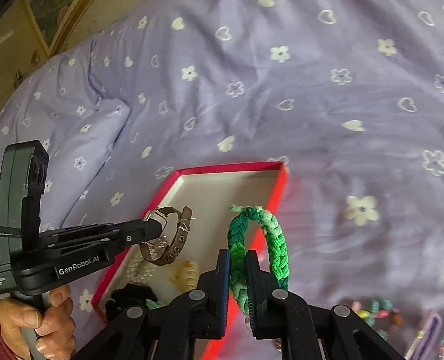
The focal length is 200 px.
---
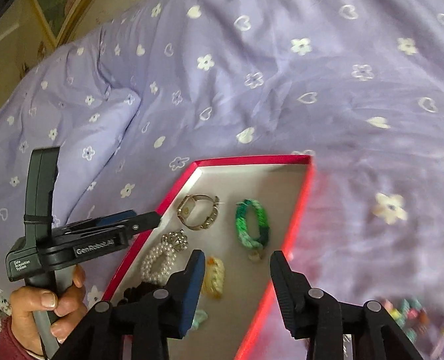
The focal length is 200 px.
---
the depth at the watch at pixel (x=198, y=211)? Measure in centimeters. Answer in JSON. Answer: {"result_cm": 30}
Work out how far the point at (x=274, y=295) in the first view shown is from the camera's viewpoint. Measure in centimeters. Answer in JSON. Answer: {"result_cm": 7}
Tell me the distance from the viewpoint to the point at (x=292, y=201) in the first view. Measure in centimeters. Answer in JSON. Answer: {"result_cm": 24}
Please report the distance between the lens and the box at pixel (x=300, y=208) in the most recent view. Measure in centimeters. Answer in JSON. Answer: {"result_cm": 19}
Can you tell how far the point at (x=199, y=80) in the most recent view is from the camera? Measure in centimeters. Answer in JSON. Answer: {"result_cm": 49}
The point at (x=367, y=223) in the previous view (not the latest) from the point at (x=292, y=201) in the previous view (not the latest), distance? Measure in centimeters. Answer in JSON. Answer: {"result_cm": 10}
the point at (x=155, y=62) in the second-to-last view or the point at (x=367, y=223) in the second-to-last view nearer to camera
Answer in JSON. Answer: {"result": "point at (x=367, y=223) in the second-to-last view"}
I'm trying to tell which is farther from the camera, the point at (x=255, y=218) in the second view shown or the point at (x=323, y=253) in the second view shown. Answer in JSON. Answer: {"result": "point at (x=255, y=218) in the second view shown"}
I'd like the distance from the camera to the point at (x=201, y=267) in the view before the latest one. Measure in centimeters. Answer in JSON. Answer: {"result_cm": 22}
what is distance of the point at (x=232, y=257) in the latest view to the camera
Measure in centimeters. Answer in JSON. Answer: {"result_cm": 21}
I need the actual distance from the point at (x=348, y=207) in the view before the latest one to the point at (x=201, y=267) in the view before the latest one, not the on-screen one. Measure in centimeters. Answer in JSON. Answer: {"result_cm": 18}
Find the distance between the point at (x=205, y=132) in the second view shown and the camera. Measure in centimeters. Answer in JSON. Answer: {"result_cm": 44}
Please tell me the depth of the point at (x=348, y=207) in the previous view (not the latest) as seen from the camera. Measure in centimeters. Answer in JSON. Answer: {"result_cm": 19}
